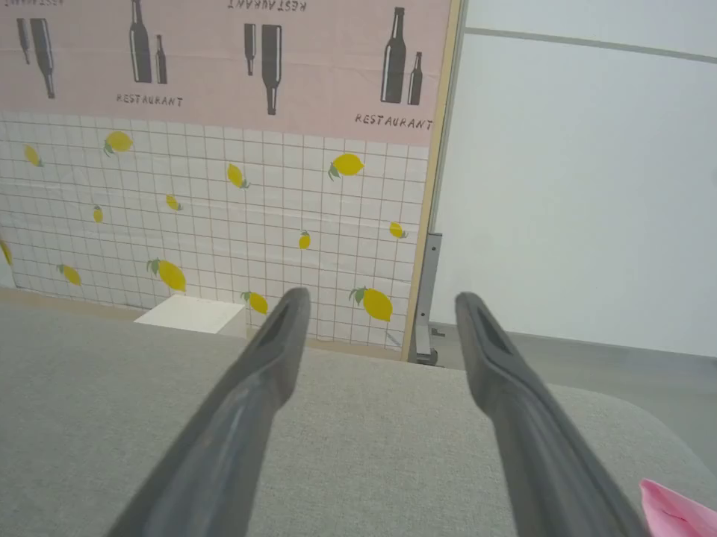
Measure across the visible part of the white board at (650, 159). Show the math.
Actual size ~ 78.7 cm
Endpoints: (626, 345), (664, 58)
Size in pixels = sqrt((664 - 626)**2 + (345 - 58)**2) = 290 px
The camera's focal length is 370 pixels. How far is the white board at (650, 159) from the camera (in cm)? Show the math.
Distance from the camera = focal length * actual size / size in pixels = 370 * 78.7 / 290 = 100.4 cm
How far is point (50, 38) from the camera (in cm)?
83.5
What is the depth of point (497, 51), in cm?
87.8
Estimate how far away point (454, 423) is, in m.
0.376
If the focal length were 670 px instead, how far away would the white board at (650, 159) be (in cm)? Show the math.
Distance from the camera = focal length * actual size / size in pixels = 670 * 78.7 / 290 = 181.8 cm
